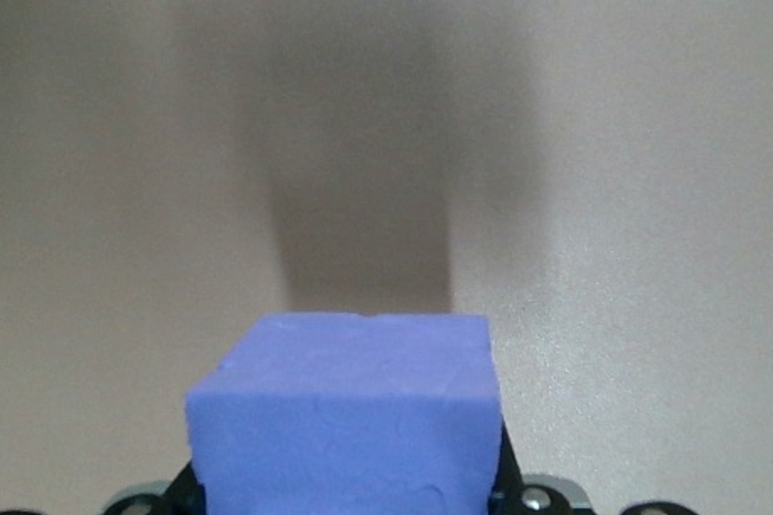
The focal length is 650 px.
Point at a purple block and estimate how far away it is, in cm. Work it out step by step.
Location: (346, 431)
Edge pixels: (192, 456), (497, 456)
Size in the image = 497 - 192 = 305 px
Physical size: about 5.6 cm
Depth = focal length * physical size / size in the image = 650 * 5.6 / 305 = 11.9 cm
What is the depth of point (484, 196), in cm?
24.9
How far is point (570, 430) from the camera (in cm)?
25.1
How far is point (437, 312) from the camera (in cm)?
25.3
